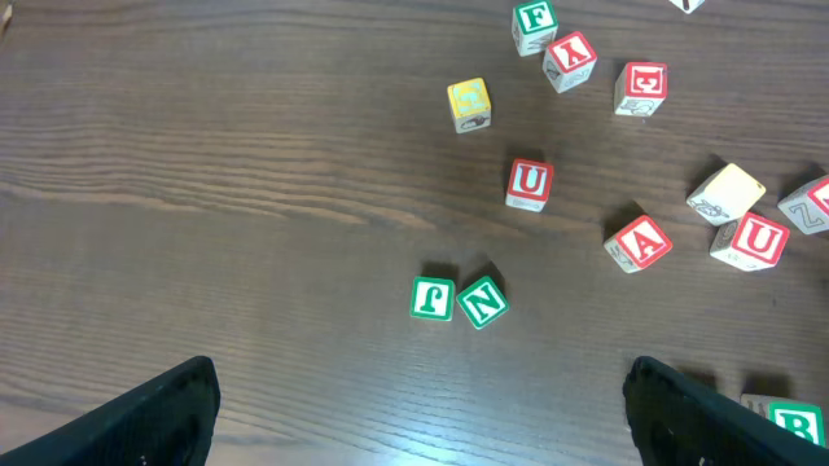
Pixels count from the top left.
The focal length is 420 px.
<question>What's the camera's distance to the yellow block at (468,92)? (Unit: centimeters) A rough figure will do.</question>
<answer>about 34cm</answer>
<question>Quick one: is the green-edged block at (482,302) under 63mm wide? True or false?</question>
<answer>true</answer>
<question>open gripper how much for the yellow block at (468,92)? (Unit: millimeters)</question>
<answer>about 29mm</answer>
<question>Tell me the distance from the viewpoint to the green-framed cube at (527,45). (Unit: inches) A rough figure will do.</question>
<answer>about 14in</answer>
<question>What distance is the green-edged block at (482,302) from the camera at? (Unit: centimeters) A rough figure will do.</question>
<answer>about 31cm</answer>
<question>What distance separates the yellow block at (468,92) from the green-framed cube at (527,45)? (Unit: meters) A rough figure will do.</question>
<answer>about 0.07m</answer>
